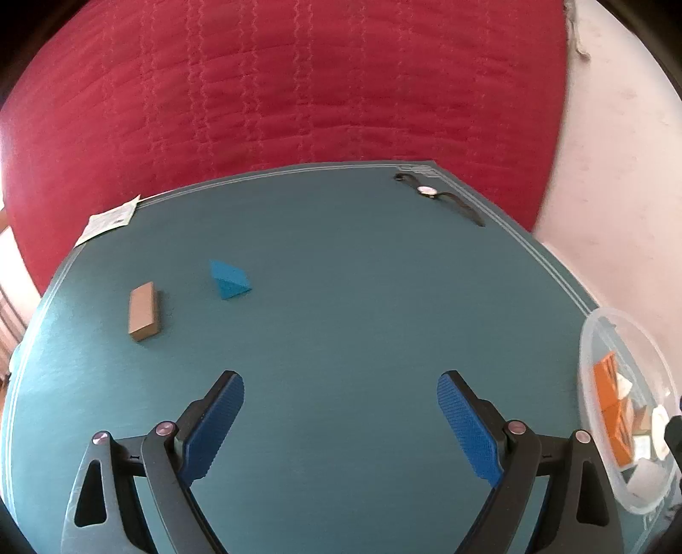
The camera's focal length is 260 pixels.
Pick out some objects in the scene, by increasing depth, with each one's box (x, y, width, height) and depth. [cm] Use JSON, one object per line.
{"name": "brown wooden block", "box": [128, 282, 32, 60], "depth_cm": 17.8}
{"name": "blue triangular block", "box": [210, 260, 41, 39], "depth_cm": 20.8}

